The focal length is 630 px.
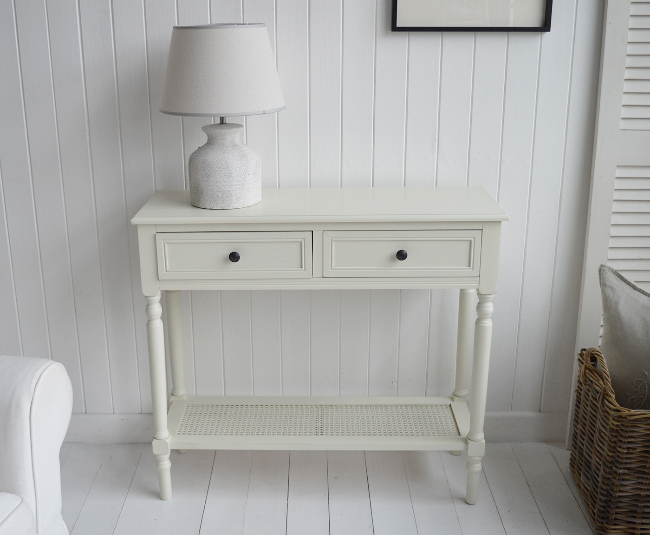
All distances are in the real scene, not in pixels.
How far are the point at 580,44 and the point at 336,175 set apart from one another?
0.81 metres

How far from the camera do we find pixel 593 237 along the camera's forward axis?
1.98 metres

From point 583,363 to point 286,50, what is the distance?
1.28 m

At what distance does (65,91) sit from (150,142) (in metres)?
0.28

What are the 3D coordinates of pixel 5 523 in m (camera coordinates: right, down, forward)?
(-0.60, 0.48, 1.18)

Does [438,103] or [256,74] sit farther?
[438,103]

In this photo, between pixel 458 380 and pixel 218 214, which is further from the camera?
pixel 458 380

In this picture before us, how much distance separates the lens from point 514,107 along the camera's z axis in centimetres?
191

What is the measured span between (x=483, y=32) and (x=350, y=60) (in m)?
0.39

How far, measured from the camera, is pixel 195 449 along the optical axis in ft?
6.54

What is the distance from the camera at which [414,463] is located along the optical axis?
2.08m

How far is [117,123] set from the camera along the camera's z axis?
192 cm

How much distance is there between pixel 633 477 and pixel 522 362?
0.55 m

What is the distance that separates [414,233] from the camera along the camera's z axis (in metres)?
1.65

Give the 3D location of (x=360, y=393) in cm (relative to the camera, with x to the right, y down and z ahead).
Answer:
(12, 43, 217)

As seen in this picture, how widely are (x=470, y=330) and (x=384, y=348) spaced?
29 cm

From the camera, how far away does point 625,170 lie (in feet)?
6.34

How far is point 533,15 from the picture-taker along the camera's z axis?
182 cm

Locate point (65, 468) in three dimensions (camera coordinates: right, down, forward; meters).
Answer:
(-0.85, 0.66, 2.07)

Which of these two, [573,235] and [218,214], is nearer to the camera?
[218,214]

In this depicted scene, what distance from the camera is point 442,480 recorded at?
2.00m
